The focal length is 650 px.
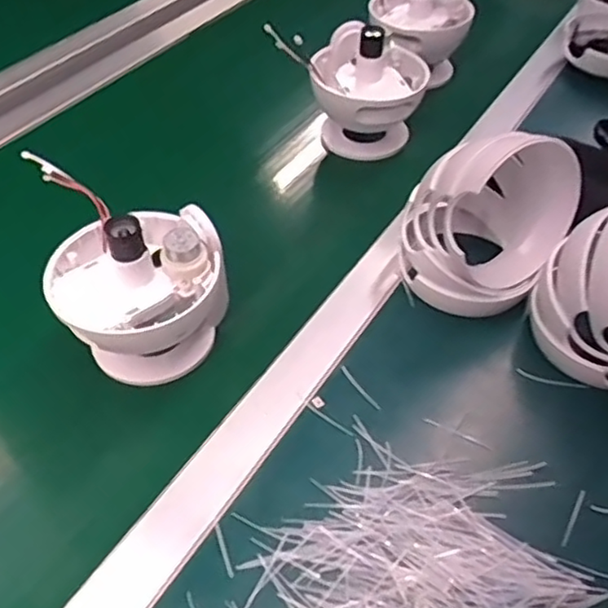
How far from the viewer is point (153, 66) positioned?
31.22 inches

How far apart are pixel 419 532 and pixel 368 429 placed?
0.081 meters

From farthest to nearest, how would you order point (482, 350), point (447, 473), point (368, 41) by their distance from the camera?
point (368, 41)
point (482, 350)
point (447, 473)

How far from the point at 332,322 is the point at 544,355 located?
17.0cm

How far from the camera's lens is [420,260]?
0.510 m

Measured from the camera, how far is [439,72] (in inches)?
32.48

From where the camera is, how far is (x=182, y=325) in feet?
1.448

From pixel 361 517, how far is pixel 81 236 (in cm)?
28.1

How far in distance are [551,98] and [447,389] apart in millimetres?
575

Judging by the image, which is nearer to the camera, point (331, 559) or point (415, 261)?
point (331, 559)

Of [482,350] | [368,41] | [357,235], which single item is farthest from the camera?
[357,235]

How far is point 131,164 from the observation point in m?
0.823

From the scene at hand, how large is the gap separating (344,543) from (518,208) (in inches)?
12.65

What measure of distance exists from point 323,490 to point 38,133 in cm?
61.7

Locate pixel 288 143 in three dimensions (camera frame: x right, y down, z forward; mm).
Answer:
(-17, -179, 731)

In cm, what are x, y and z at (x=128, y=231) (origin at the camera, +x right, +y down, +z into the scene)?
(-11.6, -4.7, 43.2)

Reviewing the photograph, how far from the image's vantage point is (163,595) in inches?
14.75

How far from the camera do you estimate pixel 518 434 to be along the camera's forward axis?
45.0 cm

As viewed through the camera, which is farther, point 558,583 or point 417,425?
point 417,425

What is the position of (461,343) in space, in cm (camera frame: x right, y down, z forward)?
(12.7, 3.2, 51.9)

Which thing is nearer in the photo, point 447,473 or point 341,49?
point 447,473

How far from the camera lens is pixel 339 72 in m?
0.682

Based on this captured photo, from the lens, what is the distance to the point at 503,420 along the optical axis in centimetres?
46.1
